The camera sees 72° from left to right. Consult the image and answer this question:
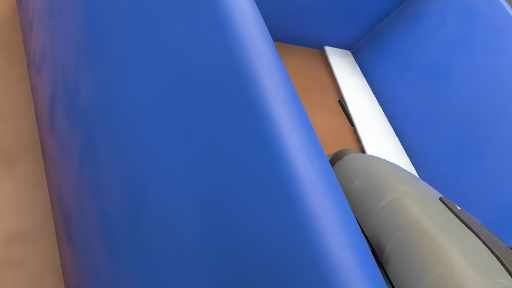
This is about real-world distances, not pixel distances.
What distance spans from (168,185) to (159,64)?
29 millimetres

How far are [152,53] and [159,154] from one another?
0.99 inches

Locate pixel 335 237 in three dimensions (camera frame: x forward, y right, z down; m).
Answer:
(0.052, 0.012, 0.014)

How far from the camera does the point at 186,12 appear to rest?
0.075m

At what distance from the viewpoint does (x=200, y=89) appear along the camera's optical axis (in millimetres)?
72

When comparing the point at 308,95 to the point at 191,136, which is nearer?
the point at 191,136

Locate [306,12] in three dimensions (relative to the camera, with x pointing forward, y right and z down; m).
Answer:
(0.379, 0.054, -0.141)

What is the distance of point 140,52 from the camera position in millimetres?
93

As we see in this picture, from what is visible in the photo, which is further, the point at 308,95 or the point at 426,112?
the point at 426,112

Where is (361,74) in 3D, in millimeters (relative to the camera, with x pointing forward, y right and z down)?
(476, 143, -94)

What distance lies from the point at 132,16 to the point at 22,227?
0.143m

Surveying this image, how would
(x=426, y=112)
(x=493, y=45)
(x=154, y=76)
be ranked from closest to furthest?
(x=154, y=76)
(x=493, y=45)
(x=426, y=112)

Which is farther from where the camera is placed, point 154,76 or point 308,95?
point 308,95

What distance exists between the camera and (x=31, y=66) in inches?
8.34

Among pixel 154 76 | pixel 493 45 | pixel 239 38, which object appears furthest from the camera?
pixel 493 45

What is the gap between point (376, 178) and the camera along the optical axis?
113 mm

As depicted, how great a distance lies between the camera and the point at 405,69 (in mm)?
433

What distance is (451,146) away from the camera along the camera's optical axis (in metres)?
0.399

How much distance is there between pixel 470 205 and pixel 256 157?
409mm

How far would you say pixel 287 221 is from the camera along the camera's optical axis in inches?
2.18

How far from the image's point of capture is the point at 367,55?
0.471 metres

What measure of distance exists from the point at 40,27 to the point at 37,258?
12.0 cm

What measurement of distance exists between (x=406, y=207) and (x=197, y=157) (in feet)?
0.197
